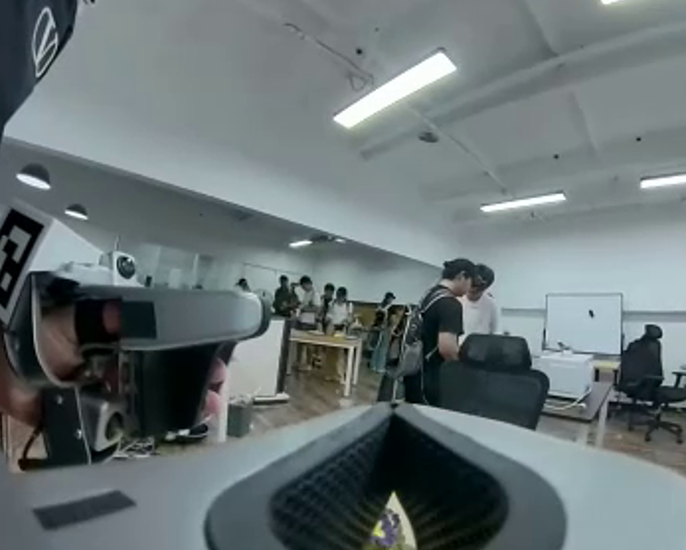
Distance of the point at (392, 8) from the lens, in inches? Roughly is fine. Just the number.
82

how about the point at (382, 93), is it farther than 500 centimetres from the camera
No.

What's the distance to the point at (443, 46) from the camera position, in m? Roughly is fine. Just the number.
2.35

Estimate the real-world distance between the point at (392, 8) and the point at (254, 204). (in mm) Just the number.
2564

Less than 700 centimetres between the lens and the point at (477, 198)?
Yes.

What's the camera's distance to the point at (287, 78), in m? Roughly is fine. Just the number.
3.20

